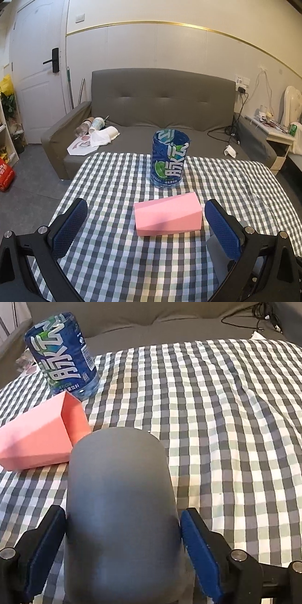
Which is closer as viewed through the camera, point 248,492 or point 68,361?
point 248,492

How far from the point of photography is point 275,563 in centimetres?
12.9

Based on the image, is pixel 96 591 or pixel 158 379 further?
pixel 158 379

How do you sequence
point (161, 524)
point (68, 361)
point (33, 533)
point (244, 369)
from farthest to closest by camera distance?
point (244, 369), point (68, 361), point (161, 524), point (33, 533)

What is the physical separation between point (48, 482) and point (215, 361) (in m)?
0.260

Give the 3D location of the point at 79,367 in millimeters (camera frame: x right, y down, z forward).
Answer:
(-84, -103, 246)

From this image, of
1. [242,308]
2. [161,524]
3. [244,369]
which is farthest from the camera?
[242,308]

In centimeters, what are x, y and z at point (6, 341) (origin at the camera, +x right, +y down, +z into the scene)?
(-69.6, -56.0, 83.2)

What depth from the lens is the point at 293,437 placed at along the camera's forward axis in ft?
0.601

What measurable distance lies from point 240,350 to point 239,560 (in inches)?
12.18

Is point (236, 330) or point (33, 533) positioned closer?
point (33, 533)

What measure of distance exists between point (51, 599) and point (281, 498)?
199 mm

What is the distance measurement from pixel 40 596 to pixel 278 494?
21.0 centimetres

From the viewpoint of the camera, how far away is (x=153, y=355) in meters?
0.315

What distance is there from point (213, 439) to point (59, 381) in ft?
0.629

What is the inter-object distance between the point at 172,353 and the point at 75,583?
313 mm

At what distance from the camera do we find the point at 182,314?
2.872 feet

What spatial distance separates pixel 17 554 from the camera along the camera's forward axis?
6.4cm

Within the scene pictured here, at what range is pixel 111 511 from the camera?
0.099 meters

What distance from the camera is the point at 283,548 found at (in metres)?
0.135

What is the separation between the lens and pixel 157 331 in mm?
844

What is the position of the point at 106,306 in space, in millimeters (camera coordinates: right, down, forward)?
(-188, -685, 868)

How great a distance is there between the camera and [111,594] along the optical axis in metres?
0.084
